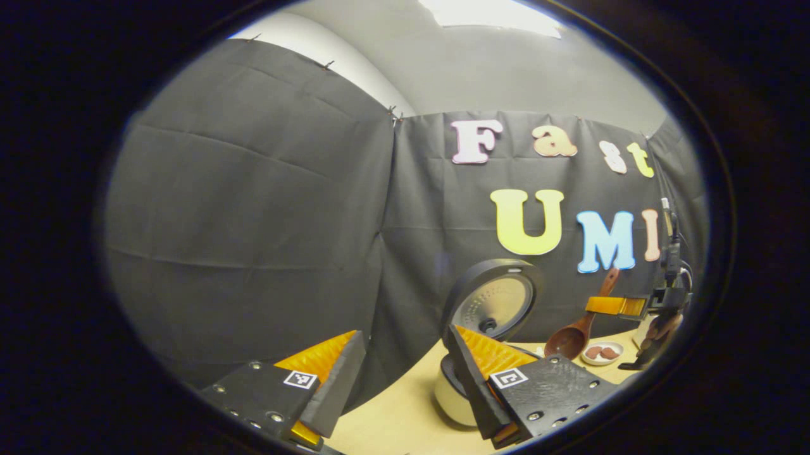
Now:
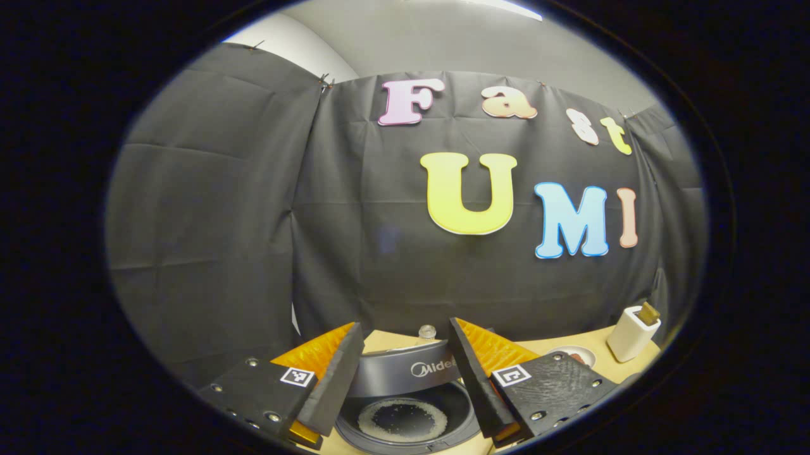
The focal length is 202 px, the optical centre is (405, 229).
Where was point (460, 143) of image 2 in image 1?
[519, 180]
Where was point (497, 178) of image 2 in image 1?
[549, 210]
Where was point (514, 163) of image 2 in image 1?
[561, 197]
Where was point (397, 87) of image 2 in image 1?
[464, 127]
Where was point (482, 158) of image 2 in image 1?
[537, 194]
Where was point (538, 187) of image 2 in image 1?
[579, 215]
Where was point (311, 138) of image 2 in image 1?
[394, 169]
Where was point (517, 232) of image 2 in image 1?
[564, 251]
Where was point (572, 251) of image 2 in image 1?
[606, 266]
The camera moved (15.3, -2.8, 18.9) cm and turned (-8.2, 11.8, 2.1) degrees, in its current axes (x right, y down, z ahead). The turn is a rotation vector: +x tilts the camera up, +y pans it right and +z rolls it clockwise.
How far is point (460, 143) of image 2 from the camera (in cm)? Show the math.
In image 1: (519, 180)
Lens distortion: too large to triangulate
Estimated depth ≈ 69.5 cm
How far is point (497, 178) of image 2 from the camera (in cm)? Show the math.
In image 1: (549, 210)
Lens distortion: too large to triangulate
Estimated depth ≈ 64.2 cm
